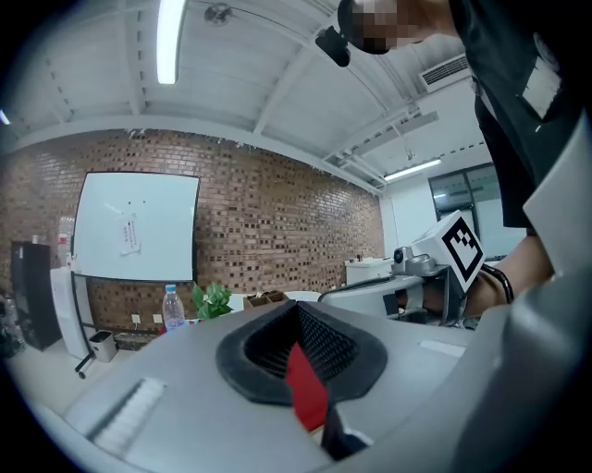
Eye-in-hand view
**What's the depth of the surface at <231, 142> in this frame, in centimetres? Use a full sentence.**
The distance from the camera to the surface at <231, 142> is 155 centimeters.

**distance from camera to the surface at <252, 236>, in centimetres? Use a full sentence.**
The picture puts the surface at <252, 236> at a depth of 160 centimeters.

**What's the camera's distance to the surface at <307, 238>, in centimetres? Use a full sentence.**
Judging by eye, the surface at <307, 238> is 203 centimeters from the camera.

